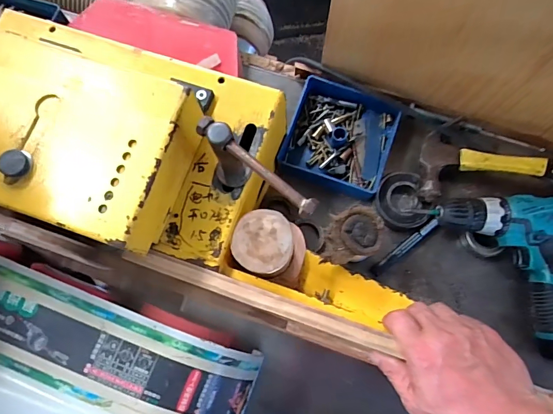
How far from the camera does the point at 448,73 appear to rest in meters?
0.497

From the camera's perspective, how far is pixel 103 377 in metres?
0.352

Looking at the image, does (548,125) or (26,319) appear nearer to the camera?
(26,319)

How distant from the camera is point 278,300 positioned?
0.382 m

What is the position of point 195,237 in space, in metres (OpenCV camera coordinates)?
(-0.081, 0.030, 0.398)

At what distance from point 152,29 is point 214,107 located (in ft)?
0.519

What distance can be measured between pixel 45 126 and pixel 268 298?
0.826 feet

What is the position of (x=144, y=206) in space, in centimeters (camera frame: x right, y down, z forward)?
(-10.9, -0.1, 33.2)

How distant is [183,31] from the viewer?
1.636 ft

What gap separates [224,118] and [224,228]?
0.121 meters

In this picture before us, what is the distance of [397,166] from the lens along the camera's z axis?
57.2cm

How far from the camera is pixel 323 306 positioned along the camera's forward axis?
41.1 cm

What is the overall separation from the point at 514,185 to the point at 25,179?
60.3 cm

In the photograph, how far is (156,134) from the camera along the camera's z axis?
0.340 m

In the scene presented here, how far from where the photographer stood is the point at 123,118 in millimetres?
347

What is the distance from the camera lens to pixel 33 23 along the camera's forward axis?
1.537 feet

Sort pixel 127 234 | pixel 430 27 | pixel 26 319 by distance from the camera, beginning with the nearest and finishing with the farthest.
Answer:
pixel 127 234, pixel 26 319, pixel 430 27

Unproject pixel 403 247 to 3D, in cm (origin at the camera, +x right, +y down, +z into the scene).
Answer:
(16.6, 5.3, 51.9)

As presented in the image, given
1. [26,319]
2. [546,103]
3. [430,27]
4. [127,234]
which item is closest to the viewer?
[127,234]

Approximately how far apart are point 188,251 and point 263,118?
16.0 centimetres

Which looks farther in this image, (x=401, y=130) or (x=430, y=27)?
(x=401, y=130)

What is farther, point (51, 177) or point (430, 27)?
point (430, 27)

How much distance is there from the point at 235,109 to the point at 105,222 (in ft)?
0.610
